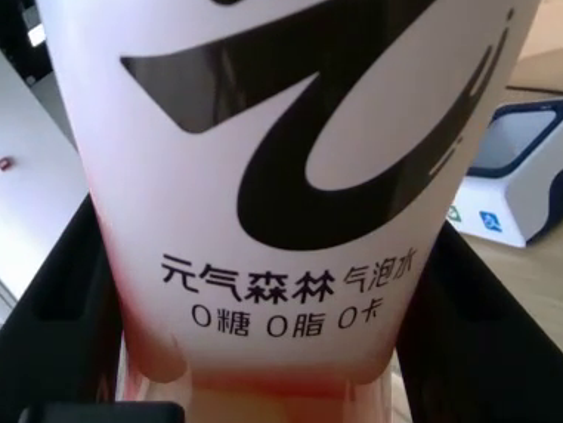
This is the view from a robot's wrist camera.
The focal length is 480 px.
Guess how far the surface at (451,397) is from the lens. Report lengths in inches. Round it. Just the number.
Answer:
3
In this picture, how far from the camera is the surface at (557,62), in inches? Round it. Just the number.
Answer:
26
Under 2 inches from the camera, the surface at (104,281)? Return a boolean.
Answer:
false
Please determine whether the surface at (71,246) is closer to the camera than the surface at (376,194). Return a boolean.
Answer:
false
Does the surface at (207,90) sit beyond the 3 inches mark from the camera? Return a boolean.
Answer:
false
